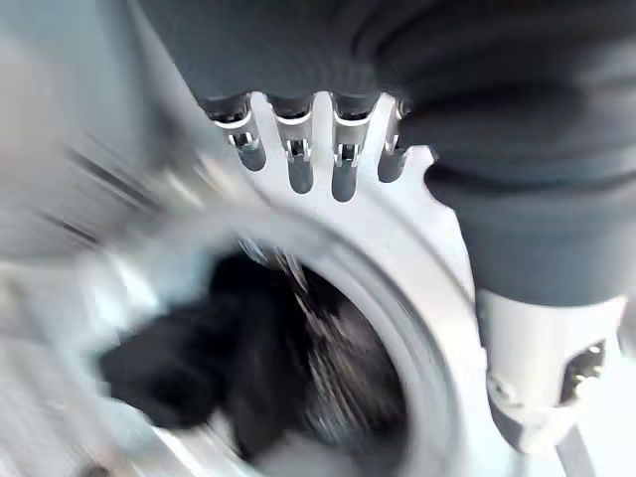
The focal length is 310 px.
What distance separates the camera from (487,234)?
68 millimetres

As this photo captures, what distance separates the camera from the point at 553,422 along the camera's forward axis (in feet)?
0.289

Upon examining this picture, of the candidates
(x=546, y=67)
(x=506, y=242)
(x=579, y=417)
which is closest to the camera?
(x=546, y=67)

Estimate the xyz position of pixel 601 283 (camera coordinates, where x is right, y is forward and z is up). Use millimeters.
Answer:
(57, 65, -6)

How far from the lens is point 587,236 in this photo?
0.059 metres

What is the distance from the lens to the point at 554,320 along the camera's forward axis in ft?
0.238

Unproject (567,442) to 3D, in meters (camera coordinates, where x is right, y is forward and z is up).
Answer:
(0.158, 0.202, -0.123)

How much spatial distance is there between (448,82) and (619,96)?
24mm

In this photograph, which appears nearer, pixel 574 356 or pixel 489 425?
pixel 574 356

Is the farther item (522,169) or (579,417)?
(579,417)

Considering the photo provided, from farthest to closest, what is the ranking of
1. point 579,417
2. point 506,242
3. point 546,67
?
point 579,417, point 506,242, point 546,67

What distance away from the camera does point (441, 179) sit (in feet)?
0.225

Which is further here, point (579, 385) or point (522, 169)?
point (579, 385)

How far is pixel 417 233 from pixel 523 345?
0.514ft

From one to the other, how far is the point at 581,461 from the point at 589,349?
200 millimetres

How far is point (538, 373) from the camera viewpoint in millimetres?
81

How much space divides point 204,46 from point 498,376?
0.112m

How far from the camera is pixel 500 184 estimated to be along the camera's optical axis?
6.0 cm

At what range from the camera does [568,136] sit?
1.88 inches

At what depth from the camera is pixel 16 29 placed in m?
0.172

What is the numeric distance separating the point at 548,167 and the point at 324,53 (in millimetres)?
46

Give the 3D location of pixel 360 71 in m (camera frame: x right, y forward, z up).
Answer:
(0.007, 0.064, 0.038)

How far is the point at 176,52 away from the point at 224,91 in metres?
0.014
